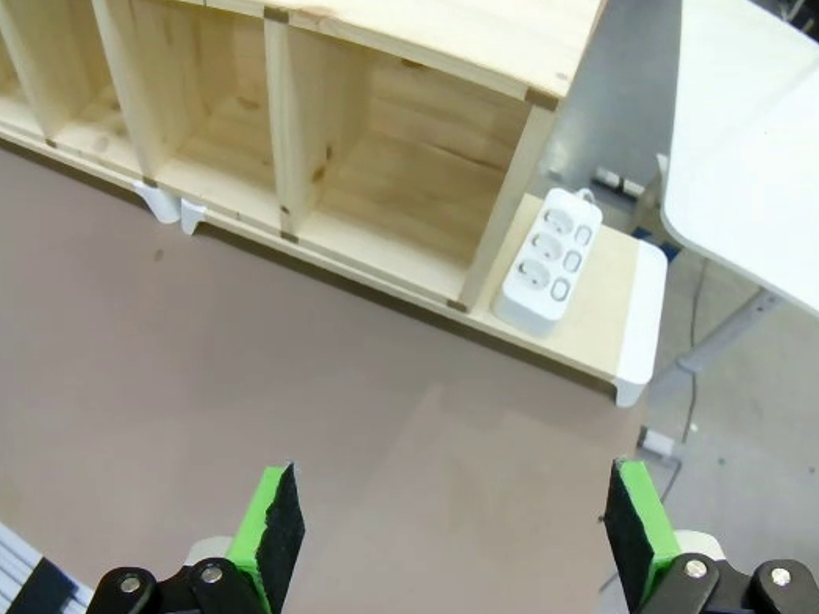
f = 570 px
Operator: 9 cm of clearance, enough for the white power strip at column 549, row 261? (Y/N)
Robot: Y.
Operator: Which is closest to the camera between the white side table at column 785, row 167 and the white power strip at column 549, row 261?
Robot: The white power strip.
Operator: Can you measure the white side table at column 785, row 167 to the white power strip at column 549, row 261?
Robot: 70.5 cm.
